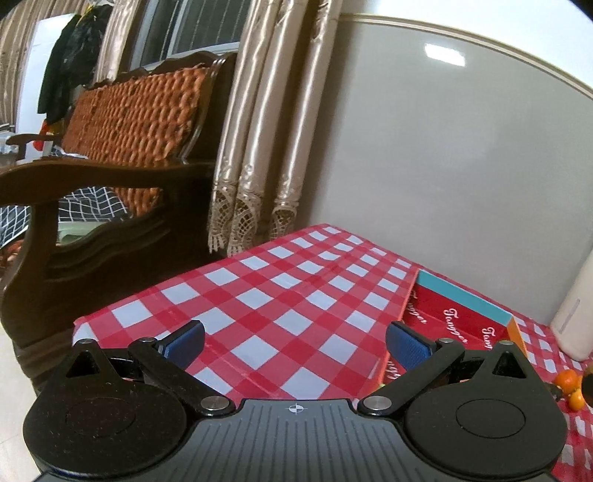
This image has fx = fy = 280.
Tell me the distance from the viewpoint to the point at (x=426, y=55). In inches, please. Use a full sentence.
The point at (x=426, y=55) sits 17.6 inches from the camera.
Would you say the point at (x=391, y=314) sits under 32 inches away from the camera?
Yep
Which one is farther, camera-wise: the point at (x=126, y=426) or the point at (x=419, y=368)? Use a full sentence.
In this photo, of the point at (x=126, y=426) and the point at (x=419, y=368), the more distant one is the point at (x=419, y=368).
